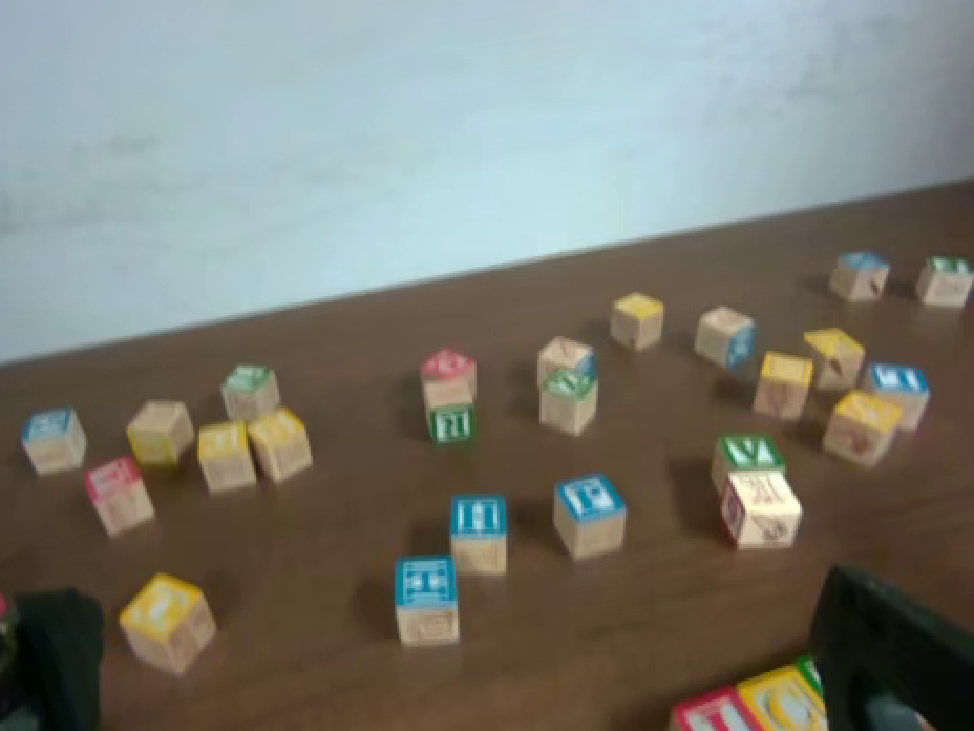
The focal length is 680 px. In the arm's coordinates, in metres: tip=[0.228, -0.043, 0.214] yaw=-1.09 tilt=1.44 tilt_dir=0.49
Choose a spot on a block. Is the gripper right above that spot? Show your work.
Block: at (166, 620)
Spot straight below the gripper: below the picture
Offset right in the picture ≈ -0.145 m
Offset up in the picture ≈ 0.151 m
Picture right, in the arm's axes = (cos(yaw), sin(yaw)) = (cos(-1.09), sin(-1.09)) = (0.462, -0.887)
Picture up, in the arm's axes = (-sin(yaw), cos(yaw)) = (0.887, 0.462)
Move = offset right × picture right + offset up × picture up = -0.145 × (0.462, -0.887) + 0.151 × (0.887, 0.462) = (0.067, 0.198) m
Goal = tip + move = (0.228, -0.043) + (0.067, 0.198) = (0.295, 0.155) m
Distance to move = √(0.067² + 0.198²) = 0.209 m
Lined up (within 0.02 m)? 0.209 ≥ 0.02, so no
